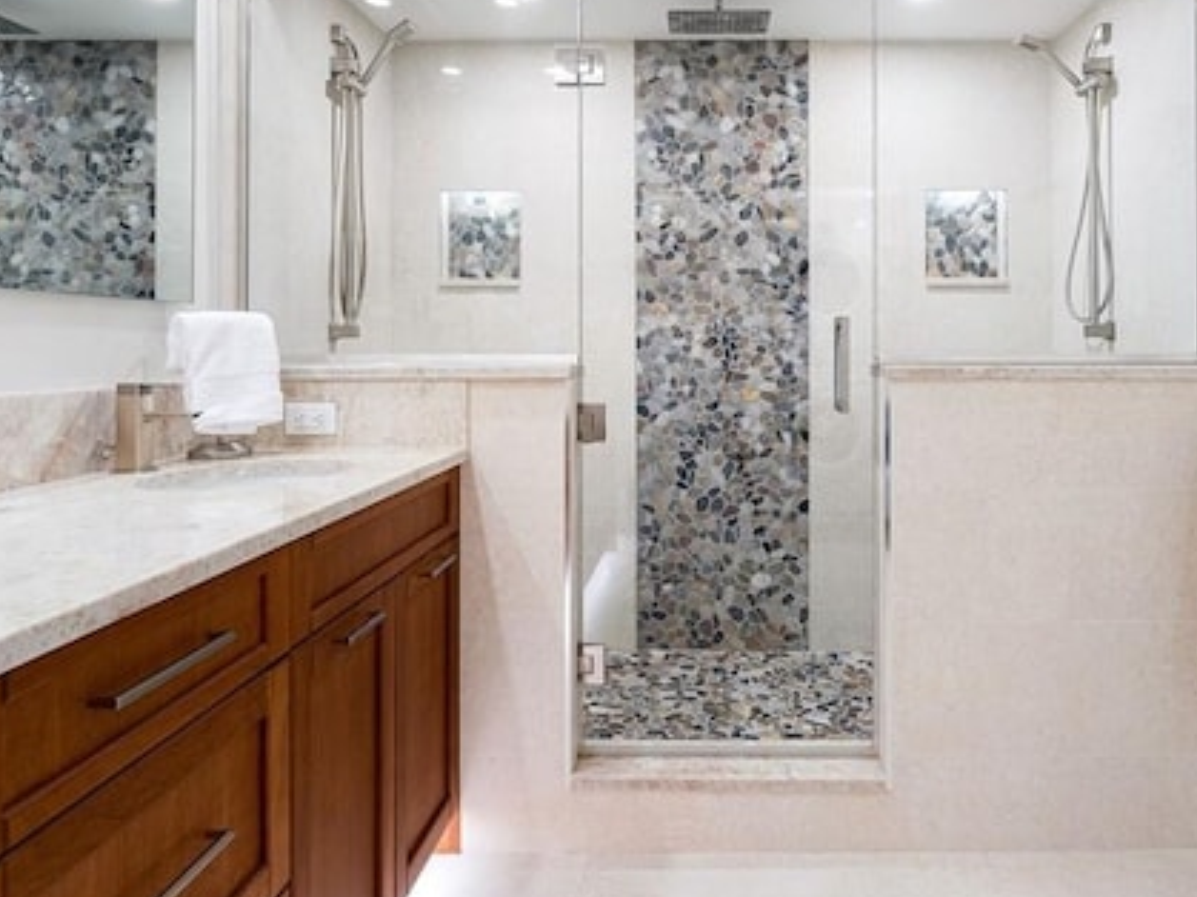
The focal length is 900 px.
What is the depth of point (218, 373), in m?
1.824
